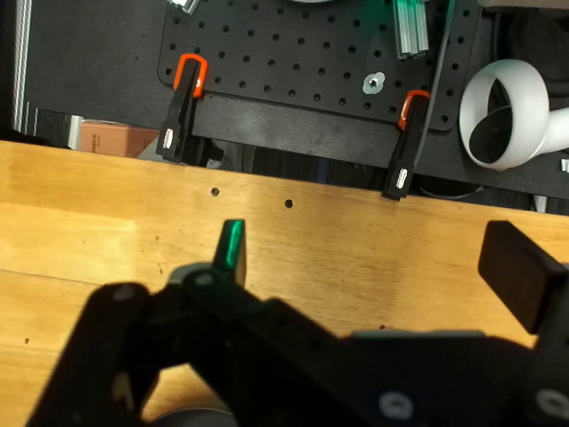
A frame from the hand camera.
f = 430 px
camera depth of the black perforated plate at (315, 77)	17.6 inches
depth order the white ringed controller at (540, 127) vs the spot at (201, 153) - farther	the spot at (201, 153)
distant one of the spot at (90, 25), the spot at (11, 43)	the spot at (11, 43)
